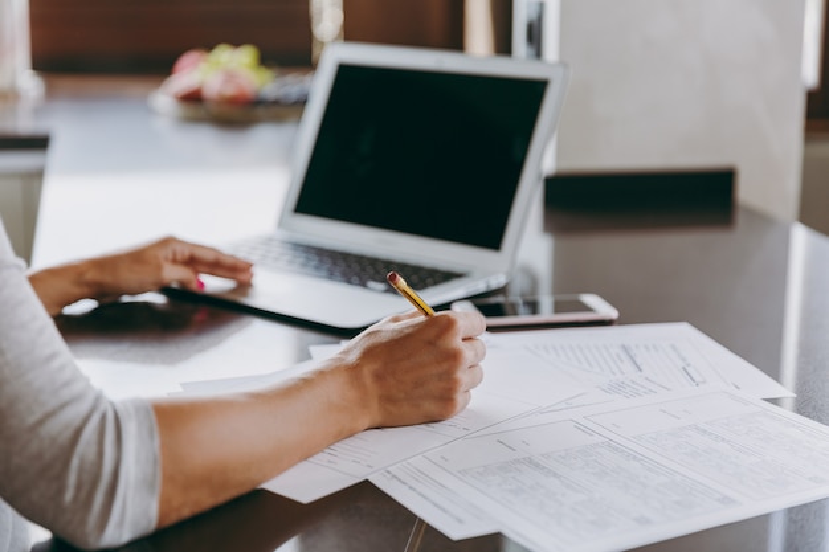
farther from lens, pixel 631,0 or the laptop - Pixel 631,0.
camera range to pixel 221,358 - 1.48 m.
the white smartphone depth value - 1.59 m.
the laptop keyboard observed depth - 1.73 m.
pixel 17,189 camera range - 2.54 m.
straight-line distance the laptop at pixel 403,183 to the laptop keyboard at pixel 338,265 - 0.11 m.
